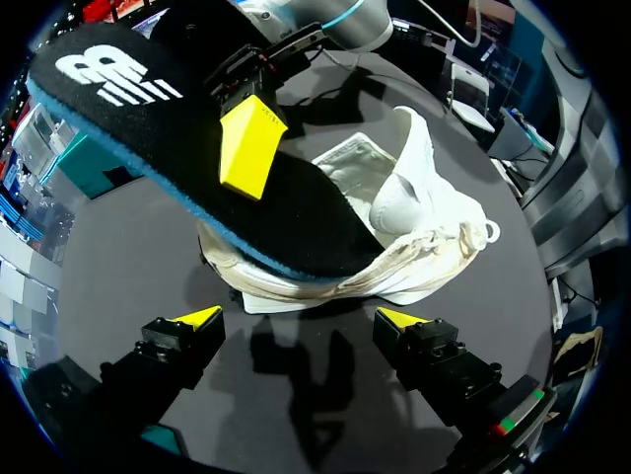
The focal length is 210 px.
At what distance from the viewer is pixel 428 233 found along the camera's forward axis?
0.387 ft

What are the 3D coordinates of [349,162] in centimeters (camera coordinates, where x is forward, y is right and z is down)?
(13.7, 2.8, -5.1)

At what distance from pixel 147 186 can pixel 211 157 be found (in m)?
0.320

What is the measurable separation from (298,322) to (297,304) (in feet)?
0.074

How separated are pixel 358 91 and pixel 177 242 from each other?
47.1 centimetres

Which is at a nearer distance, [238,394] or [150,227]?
[238,394]

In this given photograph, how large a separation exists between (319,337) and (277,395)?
73mm

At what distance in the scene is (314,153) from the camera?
0.285 metres

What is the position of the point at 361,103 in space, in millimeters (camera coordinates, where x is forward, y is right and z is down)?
(360, 109, -276)

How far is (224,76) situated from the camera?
0.100m

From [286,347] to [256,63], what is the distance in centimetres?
22.7

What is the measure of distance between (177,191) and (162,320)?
5.3 centimetres

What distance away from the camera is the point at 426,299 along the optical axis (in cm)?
19.1

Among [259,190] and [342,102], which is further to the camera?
[342,102]

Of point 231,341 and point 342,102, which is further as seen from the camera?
point 342,102

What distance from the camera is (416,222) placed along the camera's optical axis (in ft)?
0.371

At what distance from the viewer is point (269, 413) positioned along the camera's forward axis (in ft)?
0.474

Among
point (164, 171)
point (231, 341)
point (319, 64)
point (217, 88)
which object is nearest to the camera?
point (164, 171)

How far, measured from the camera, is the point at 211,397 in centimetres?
14.8

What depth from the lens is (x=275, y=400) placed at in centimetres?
15.1

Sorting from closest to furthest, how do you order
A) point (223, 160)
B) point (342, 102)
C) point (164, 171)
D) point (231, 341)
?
point (164, 171) → point (223, 160) → point (231, 341) → point (342, 102)

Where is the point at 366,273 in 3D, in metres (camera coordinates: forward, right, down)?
(0.125, 0.036, 0.023)

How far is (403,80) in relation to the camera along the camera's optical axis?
1.487 feet
